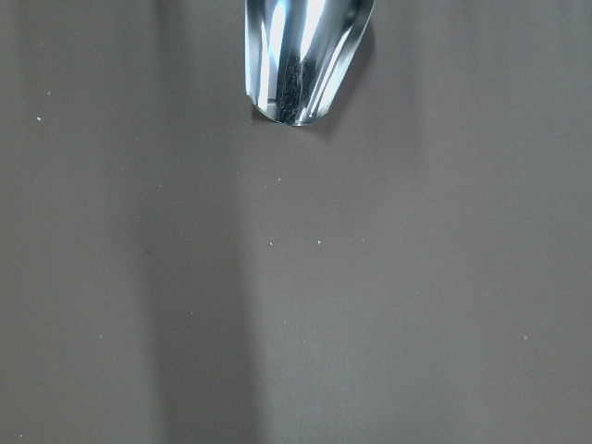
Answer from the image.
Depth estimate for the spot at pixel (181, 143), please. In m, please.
0.364 m
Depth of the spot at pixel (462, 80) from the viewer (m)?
0.354 m
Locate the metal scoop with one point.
(301, 55)
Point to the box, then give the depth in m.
The camera can't see the box from here.
